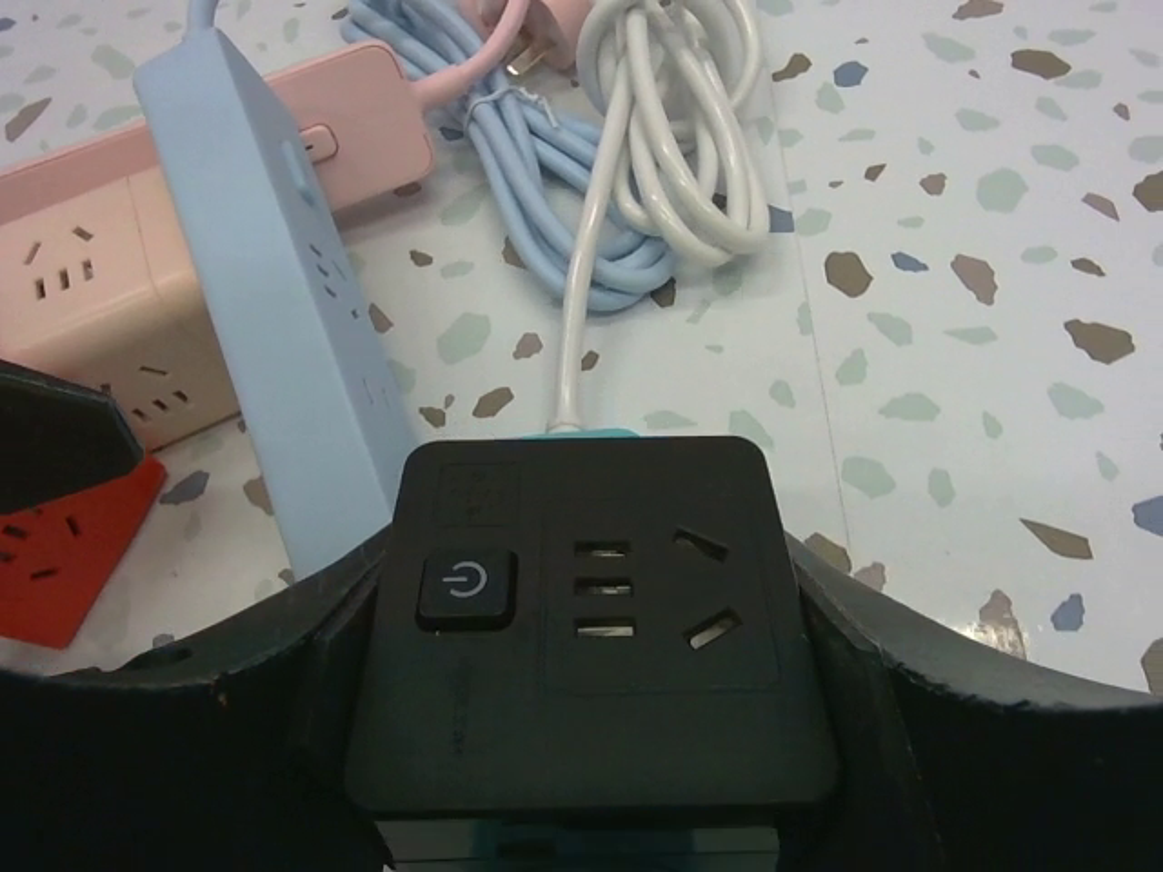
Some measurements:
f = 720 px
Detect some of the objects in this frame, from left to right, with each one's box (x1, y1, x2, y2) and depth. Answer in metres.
1. pink power strip: [0, 42, 434, 225]; 0.227 m
2. red power strip: [0, 458, 165, 649]; 0.183 m

